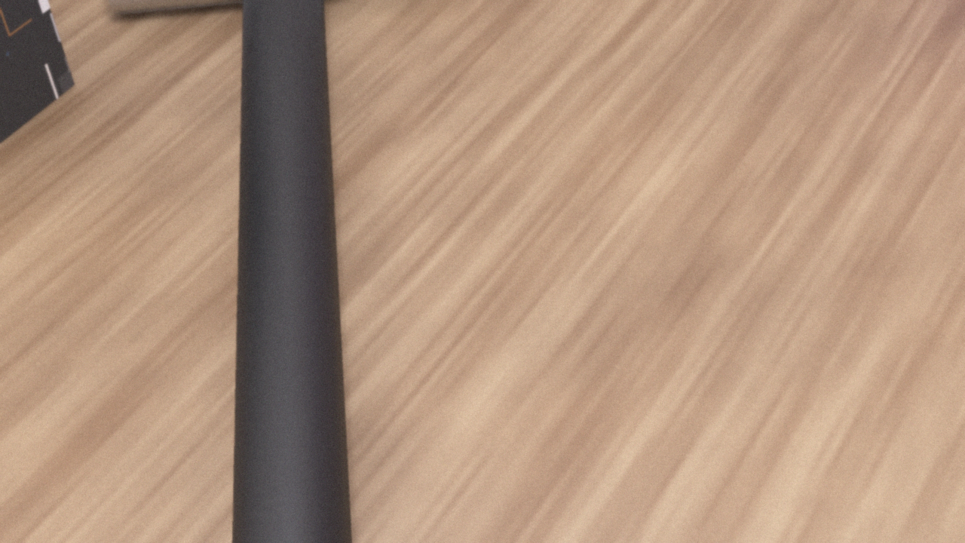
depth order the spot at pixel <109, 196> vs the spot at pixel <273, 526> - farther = The spot at pixel <109, 196>
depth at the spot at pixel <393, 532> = 29.4 cm
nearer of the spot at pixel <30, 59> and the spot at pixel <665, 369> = The spot at pixel <665, 369>
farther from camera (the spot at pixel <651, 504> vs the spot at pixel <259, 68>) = The spot at pixel <259, 68>
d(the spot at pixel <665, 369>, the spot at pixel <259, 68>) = 14.2 cm
